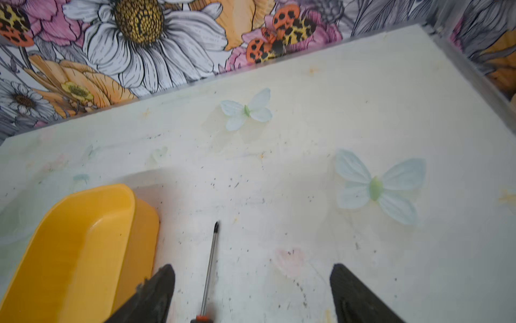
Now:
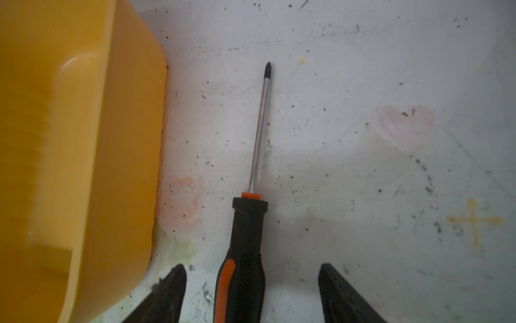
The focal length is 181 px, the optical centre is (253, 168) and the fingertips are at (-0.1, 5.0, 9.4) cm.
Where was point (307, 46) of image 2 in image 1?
[238, 210]
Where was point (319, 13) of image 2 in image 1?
[244, 190]
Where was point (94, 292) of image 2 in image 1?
out of view
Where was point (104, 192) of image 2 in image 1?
out of view
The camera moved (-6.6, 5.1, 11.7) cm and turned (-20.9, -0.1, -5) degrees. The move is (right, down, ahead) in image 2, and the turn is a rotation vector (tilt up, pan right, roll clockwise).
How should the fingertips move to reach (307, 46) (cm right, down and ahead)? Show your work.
Match in image 1: (238, 210)
Lens distortion: small, but non-square pixels can throw off triangulation
Depth by eye ≈ 14.6 cm
Right of the camera ≈ 4.4 cm
Down from the camera ≈ -9.3 cm
From the fingertips = (right, down, depth) - fingertips = (4.4, -9.3, 14.6) - (-0.1, 5.0, 9.4) = (4.5, -14.3, 5.2) cm
Between the fingers? no
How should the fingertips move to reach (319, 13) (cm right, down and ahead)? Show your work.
Match in image 1: (244, 190)
Lens distortion: small, but non-square pixels can throw off triangulation
Depth by eye ≈ 14.8 cm
Right of the camera ≈ 5.4 cm
Down from the camera ≈ -11.9 cm
From the fingertips = (right, down, depth) - fingertips = (5.4, -11.9, 14.8) - (-0.1, 5.0, 9.4) = (5.5, -16.9, 5.4) cm
Between the fingers? no
